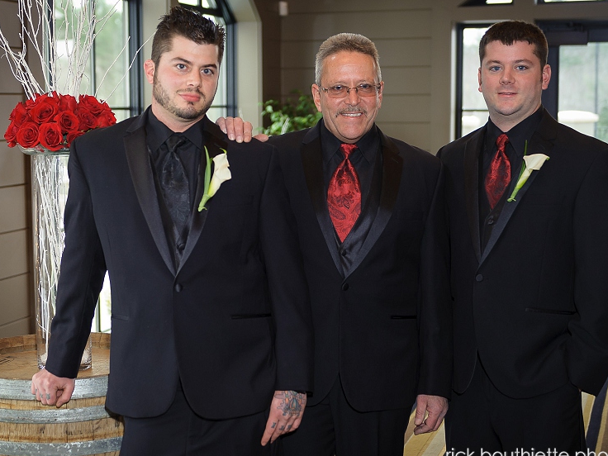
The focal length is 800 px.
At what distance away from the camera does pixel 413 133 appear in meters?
6.36

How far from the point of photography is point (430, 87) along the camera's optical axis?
6.29 m

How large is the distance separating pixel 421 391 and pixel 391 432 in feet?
0.44

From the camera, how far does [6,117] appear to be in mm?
3620

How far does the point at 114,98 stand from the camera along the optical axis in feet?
16.3

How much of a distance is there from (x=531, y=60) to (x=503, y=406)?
936mm

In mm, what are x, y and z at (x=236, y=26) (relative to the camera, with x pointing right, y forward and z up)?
(-525, 6266, 1577)

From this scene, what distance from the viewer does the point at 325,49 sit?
2170 millimetres

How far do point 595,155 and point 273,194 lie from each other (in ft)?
2.86

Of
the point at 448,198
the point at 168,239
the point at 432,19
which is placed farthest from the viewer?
the point at 432,19

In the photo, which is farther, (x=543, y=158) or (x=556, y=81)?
(x=556, y=81)

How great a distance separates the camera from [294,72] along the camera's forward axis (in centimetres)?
664

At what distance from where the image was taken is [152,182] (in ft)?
6.05

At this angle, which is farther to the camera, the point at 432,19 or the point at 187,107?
the point at 432,19

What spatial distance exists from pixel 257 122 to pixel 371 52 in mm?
4140

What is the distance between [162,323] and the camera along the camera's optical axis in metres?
1.84

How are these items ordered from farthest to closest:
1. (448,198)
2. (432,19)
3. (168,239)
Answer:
(432,19) → (448,198) → (168,239)

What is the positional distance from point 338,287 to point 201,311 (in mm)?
397

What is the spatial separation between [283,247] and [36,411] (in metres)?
0.72

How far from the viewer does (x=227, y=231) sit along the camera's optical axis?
73.3 inches

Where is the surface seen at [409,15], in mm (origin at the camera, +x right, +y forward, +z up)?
(829, 6284, 1674)

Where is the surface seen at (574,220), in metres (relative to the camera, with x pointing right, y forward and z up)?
(0.72, 2.10, 0.02)

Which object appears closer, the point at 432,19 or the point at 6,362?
the point at 6,362
